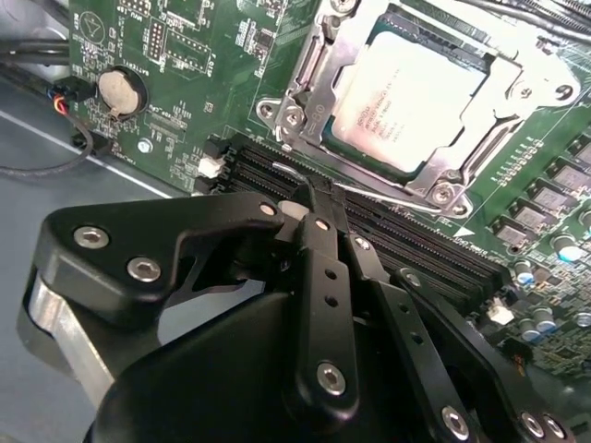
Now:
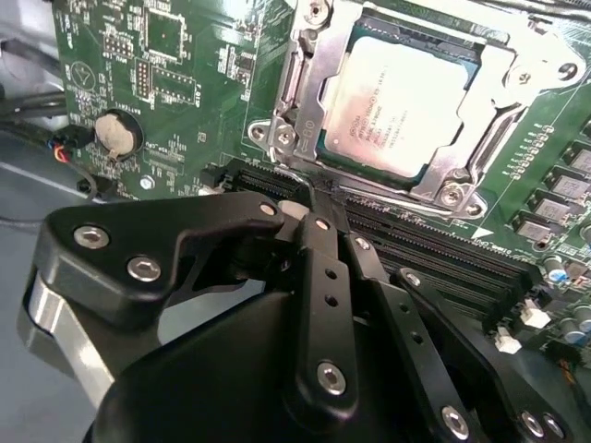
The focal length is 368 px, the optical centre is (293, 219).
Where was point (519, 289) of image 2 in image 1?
[490, 288]
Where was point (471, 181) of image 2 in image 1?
[462, 182]
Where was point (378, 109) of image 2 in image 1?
[387, 103]
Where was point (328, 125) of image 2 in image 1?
[337, 112]
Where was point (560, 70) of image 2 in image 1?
[557, 90]
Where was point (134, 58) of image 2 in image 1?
[150, 17]
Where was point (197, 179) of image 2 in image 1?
[197, 148]
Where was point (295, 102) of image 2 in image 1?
[308, 85]
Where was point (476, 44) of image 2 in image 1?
[487, 55]
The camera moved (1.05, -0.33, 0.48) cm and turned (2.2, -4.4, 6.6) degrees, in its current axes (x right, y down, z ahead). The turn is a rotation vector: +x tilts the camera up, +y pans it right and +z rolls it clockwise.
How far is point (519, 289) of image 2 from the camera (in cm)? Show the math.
Same point in image 1: (490, 288)
Lens distortion: small
Without the rotation = (490, 288) rotated by (-2.2, 4.4, -6.6) degrees = (537, 280)
Parallax in x = 537 − 519 = 18 px
Pixels from centre = 537 − 293 = 244 px
Depth = (focal length × move right − pixels from centre × move ahead) ÷ parallax = (368 × 1.05 − 244 × 0.48) ÷ 18 = (386.4 − 117.12) ÷ 18 = 269.28 ÷ 18 = 15.0 cm
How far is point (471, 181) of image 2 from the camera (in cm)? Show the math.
Same point in image 1: (462, 182)
Lens distortion: small
Without the rotation = (462, 182) rotated by (-2.2, 4.4, -6.6) degrees = (492, 174)
Parallax in x = 492 − 471 = 21 px
Pixels from centre = 492 − 293 = 199 px
Depth = (focal length × move right − pixels from centre × move ahead) ÷ parallax = (368 × 1.05 − 199 × 0.48) ÷ 21 = (386.4 − 95.52) ÷ 21 = 290.88 ÷ 21 = 13.9 cm
